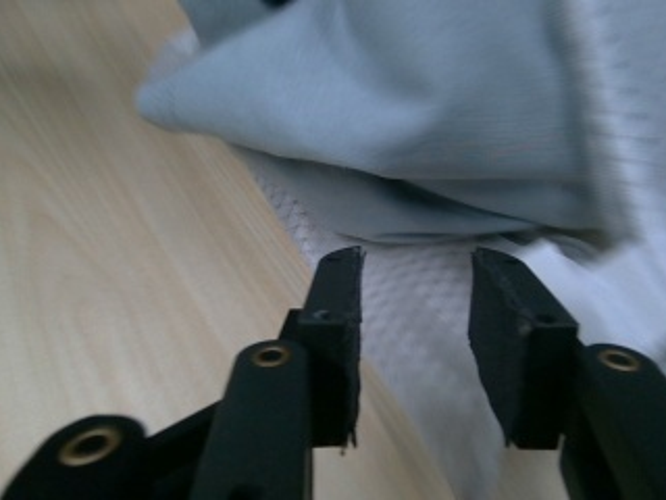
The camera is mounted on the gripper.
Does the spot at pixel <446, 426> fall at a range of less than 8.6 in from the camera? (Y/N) Y
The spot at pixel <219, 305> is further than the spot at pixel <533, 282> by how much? The front-to-back separation from the spot at pixel <533, 282> back to the spot at pixel <219, 305> is 3.6 in.
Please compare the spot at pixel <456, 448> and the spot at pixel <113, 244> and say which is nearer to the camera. Comparing how far the spot at pixel <456, 448> and the spot at pixel <113, 244> are from the camera, the nearer is the spot at pixel <456, 448>.
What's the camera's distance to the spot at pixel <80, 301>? Looking through the camera, the spot at pixel <80, 301> is about 7.0 in away.
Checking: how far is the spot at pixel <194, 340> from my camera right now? The camera is separated from the spot at pixel <194, 340> by 6.5 in.
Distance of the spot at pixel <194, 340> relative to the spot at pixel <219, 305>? distance from the spot at pixel <219, 305> to the spot at pixel <194, 340> is roughly 0.6 in
